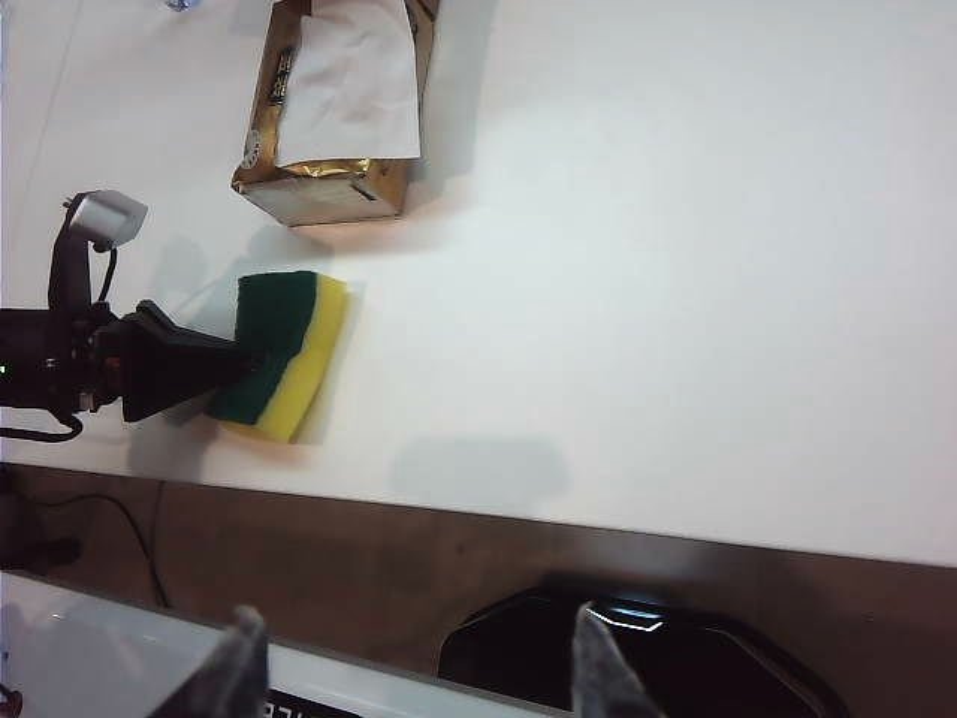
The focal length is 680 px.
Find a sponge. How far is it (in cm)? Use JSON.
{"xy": [290, 313], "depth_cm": 41.5}
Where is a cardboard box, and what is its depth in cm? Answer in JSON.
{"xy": [361, 187], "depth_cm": 39.8}
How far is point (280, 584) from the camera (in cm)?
134.7
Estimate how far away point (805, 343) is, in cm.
30.1
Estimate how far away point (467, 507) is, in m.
0.36
